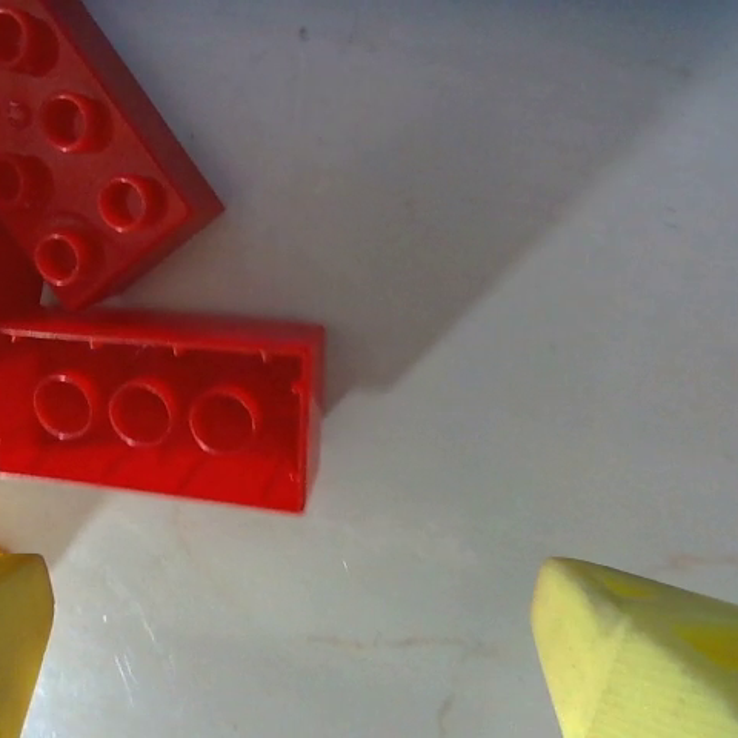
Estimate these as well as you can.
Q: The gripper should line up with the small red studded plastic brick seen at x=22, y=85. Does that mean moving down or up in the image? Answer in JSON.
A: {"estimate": "up"}
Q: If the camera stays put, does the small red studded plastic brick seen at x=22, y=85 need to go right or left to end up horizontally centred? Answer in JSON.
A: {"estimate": "right"}
